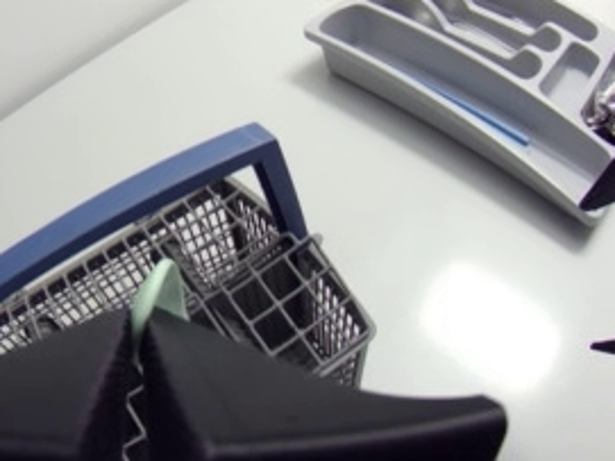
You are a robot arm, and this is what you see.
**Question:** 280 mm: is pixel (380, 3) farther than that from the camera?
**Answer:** yes

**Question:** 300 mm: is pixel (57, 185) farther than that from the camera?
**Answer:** yes

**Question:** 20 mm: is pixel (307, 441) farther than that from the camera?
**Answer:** yes

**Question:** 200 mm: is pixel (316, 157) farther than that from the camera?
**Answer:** yes

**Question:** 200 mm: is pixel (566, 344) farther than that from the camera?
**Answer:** yes

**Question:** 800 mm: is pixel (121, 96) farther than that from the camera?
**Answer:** no

